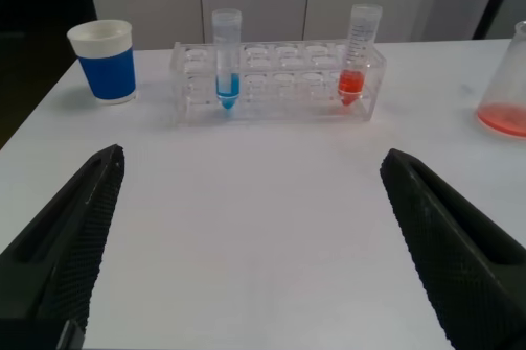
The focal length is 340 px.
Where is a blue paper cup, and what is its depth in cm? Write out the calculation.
Pixel: (114, 54)
Edge pixels: (98, 20), (104, 103)
Apparent span = sqrt((104 - 98)^2 + (103 - 20)^2) = 83 px
Actual span: about 10.9 cm
Depth = focal length * actual span / apparent span = 340 * 10.9 / 83 = 44.7 cm
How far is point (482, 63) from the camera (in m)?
0.518
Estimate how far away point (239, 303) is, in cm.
23.9
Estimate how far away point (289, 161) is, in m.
0.358
